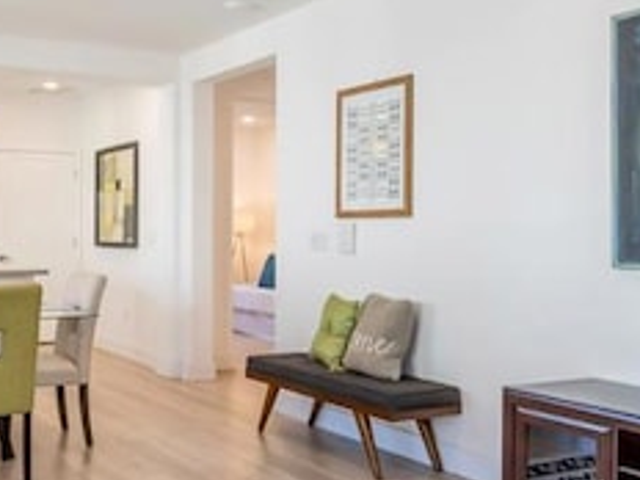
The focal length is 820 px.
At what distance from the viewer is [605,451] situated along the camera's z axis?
2.90m

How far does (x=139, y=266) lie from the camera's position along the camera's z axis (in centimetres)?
709

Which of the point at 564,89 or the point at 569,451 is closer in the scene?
the point at 569,451

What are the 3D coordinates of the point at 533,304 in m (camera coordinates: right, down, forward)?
(0.89, 0.28, 3.77)

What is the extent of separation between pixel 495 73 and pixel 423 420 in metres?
1.66

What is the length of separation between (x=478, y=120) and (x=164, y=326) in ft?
11.3

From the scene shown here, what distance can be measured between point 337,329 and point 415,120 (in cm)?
118

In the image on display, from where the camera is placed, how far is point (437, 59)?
167 inches

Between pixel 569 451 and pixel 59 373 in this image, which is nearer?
pixel 569 451

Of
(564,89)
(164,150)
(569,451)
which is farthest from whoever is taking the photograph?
(164,150)

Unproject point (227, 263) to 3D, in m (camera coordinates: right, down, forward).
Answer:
(-0.79, 0.19, 6.68)

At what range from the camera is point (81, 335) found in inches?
166

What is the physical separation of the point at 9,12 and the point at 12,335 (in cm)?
242

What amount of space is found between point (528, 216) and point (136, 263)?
4.21 meters

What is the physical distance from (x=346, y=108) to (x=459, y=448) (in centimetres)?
197

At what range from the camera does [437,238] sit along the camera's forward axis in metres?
4.24

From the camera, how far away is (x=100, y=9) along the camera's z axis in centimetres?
498

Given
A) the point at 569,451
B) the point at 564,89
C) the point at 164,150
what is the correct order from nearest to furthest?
1. the point at 569,451
2. the point at 564,89
3. the point at 164,150

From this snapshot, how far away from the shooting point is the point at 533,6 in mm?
3791

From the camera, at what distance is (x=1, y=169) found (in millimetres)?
7890

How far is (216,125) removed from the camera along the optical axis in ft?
21.2

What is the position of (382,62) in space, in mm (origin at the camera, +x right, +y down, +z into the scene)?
(303, -967, 4582)
